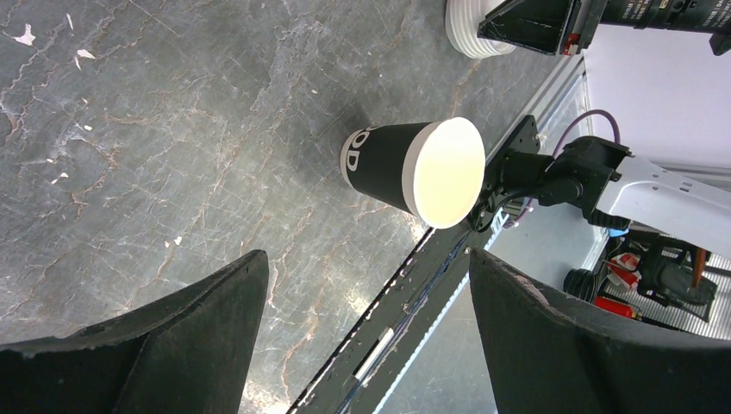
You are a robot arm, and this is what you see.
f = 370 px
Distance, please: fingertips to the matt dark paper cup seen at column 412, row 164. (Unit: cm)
About 13.3 centimeters.
